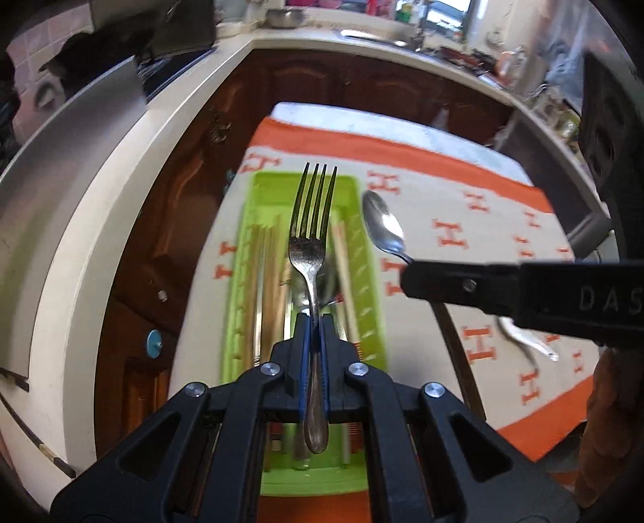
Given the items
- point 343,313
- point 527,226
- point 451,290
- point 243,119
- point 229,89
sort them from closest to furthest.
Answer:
point 451,290, point 343,313, point 527,226, point 229,89, point 243,119

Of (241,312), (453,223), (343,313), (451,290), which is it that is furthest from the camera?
(453,223)

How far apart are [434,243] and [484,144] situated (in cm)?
102.8

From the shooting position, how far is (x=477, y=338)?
0.224 meters

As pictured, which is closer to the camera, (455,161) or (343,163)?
(343,163)

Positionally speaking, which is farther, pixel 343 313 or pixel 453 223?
pixel 453 223

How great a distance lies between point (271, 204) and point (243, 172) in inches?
2.64

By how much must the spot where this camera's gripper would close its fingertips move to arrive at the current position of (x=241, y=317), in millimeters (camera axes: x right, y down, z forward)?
(-61, 17, 63)

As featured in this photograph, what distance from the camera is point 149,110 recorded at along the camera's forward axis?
0.245m

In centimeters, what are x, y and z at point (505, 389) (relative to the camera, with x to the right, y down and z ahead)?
(21.8, 15.6, 18.9)

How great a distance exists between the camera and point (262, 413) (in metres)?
0.063

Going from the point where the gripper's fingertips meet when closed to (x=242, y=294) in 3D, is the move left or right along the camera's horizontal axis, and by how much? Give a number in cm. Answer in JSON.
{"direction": "left", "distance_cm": 6.1}

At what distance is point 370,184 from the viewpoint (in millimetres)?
328

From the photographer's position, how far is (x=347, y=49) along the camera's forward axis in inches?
23.49

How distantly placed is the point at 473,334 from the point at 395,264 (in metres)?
0.125

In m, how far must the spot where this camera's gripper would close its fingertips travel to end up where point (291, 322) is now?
0.091

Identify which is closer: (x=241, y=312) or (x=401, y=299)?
(x=241, y=312)

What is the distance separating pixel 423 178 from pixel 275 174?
0.782 feet

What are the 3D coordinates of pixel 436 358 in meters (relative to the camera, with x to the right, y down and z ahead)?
(0.121, 0.105, 0.211)

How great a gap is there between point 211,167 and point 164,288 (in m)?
0.283

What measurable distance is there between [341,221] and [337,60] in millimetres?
702

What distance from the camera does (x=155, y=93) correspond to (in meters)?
0.273

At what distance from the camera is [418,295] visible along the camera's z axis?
109 mm

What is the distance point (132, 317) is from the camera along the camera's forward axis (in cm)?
20.6

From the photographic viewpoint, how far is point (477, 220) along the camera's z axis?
12.74 inches

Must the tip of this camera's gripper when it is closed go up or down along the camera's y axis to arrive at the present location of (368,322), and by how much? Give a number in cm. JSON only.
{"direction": "down", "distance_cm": 2.3}

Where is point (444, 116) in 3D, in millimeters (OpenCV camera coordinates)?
(531, -568, 806)
